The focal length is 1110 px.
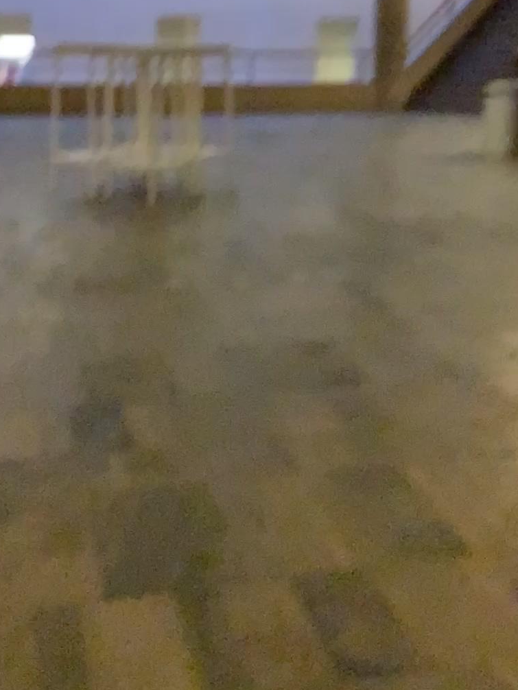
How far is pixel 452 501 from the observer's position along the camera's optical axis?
3.32 meters

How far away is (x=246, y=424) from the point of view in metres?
3.93

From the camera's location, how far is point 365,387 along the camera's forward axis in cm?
431

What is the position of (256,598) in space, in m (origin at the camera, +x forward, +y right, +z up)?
(2.75, 0.00, -0.61)

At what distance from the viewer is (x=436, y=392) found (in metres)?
4.25

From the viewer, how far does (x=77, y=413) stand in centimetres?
401

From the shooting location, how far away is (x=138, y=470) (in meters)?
3.53

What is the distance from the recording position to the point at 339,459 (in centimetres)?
362

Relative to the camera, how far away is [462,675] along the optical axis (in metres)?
2.43

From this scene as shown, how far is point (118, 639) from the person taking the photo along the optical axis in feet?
8.42
